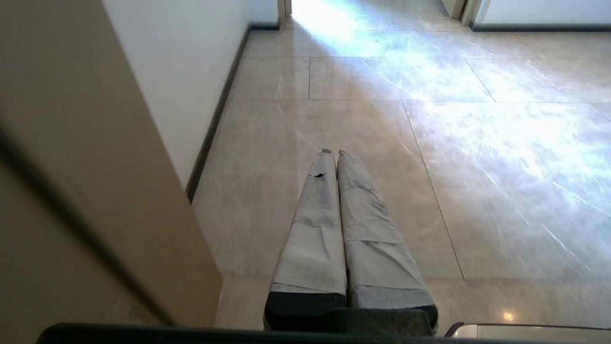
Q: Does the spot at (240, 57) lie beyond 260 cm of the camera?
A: No
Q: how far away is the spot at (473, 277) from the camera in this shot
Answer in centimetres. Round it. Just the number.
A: 78
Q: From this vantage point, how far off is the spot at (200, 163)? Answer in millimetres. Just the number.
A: 1036
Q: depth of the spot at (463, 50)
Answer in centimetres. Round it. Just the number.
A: 169
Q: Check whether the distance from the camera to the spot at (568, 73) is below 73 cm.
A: No
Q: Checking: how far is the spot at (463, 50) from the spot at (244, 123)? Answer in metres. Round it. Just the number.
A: 1.29
